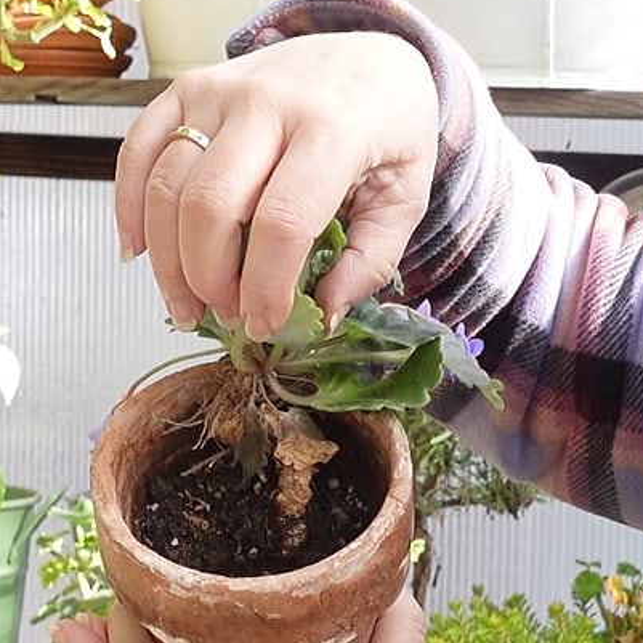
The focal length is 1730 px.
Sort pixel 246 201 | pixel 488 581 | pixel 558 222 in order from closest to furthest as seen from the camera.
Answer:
pixel 246 201 < pixel 558 222 < pixel 488 581

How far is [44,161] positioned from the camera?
4.91ft

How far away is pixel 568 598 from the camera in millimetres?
1508

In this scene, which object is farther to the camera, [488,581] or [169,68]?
[488,581]

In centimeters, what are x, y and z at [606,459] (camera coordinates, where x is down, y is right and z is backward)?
(6, 13, -78)

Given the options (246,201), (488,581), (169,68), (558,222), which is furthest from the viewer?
(488,581)

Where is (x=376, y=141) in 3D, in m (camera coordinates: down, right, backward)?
(-0.06, 0.02, -0.60)

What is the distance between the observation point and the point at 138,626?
63cm

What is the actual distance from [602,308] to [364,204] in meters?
0.19

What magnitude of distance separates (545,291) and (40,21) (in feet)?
2.14

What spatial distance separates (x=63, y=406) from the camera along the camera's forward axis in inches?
60.6

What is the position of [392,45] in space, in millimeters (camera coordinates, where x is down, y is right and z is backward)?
(-104, 26, -659)

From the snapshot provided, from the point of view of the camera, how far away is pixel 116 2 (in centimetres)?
150

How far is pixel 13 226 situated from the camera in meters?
1.52

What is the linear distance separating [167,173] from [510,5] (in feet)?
2.34

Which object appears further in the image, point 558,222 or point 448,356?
point 558,222

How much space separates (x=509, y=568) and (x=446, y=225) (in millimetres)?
857

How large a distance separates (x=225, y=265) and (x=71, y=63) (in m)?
0.81

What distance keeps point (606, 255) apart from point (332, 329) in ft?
0.67

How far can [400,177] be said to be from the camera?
0.63 m

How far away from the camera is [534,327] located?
30.3 inches

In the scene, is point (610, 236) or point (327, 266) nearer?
point (327, 266)

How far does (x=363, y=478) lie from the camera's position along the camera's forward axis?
2.23 feet
